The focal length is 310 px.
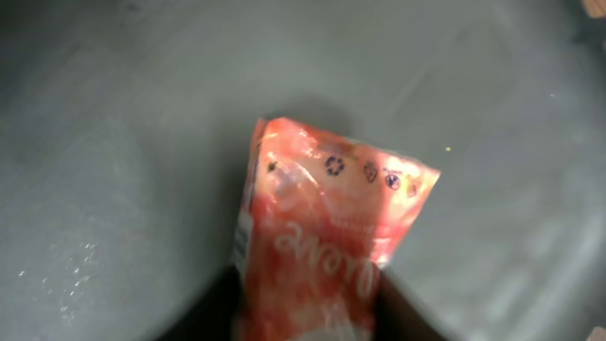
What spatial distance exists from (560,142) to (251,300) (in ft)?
0.501

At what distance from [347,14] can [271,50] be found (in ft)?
0.104

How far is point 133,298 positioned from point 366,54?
0.121 m

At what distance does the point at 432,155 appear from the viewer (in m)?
0.126

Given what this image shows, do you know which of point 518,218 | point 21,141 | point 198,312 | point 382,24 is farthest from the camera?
point 518,218

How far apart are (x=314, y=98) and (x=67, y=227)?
9.1cm

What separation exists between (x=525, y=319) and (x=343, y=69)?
145 mm

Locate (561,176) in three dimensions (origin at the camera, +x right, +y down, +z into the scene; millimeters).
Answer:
(121, 2, 142)

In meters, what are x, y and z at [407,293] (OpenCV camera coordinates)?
(0.044, 0.051, 0.128)

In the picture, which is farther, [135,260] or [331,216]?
[135,260]

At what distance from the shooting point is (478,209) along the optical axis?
0.135 meters

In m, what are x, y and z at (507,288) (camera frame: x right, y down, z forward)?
(0.095, 0.054, 0.141)

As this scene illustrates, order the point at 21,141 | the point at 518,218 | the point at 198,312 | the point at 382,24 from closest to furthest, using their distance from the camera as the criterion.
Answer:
1. the point at 198,312
2. the point at 21,141
3. the point at 382,24
4. the point at 518,218

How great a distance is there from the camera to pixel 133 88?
0.095 meters

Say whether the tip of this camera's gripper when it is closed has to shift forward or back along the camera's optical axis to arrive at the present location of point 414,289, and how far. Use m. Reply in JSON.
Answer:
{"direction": "forward", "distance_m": 0.034}

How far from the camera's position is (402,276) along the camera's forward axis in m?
0.127

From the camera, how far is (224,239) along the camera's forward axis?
0.349ft

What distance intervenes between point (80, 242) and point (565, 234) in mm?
205

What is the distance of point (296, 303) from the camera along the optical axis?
7.1 centimetres

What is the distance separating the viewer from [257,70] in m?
0.105

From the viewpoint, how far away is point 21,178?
90 mm

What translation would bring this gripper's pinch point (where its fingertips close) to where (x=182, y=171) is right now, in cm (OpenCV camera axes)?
(-3.9, -3.4, 0.6)

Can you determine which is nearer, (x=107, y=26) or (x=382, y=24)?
(x=107, y=26)

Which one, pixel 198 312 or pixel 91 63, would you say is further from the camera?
pixel 91 63

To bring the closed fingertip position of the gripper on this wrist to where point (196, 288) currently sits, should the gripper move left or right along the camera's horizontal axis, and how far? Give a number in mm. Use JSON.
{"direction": "left", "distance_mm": 36}

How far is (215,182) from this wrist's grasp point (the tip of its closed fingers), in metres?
0.042

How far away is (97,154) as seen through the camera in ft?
0.312
